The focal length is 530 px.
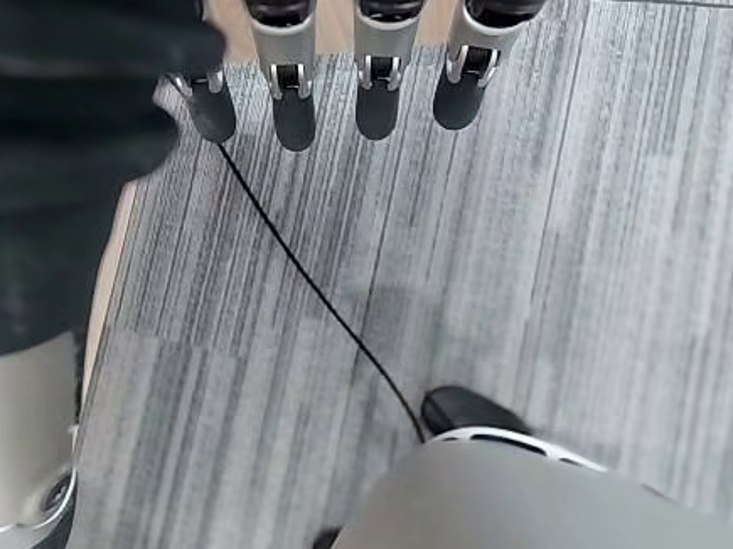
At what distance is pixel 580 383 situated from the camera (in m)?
0.599

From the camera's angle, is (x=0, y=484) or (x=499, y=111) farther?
(x=499, y=111)

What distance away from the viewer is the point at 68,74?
1.78 inches

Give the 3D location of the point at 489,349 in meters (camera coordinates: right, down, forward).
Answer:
(0.129, 0.080, 0.607)

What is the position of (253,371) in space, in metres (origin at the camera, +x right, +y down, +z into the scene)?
(-0.134, 0.117, 0.627)

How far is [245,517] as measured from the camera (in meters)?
0.617

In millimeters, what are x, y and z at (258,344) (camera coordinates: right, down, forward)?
(-129, 85, 629)

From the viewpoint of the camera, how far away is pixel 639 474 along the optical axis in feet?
1.938

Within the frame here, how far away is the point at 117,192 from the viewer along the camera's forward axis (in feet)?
0.225

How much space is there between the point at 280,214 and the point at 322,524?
0.359 metres

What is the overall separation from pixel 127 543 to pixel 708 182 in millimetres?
761

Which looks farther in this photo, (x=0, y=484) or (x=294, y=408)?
(x=294, y=408)

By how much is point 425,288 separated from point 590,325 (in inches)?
6.59

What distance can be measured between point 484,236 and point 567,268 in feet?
0.289

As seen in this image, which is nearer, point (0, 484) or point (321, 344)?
point (0, 484)

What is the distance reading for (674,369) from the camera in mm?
593

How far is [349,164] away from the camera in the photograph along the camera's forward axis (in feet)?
2.076

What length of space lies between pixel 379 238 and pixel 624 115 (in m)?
0.284

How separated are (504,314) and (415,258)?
0.110 meters

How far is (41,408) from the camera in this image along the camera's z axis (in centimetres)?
6.8

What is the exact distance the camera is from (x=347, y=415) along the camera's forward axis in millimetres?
615
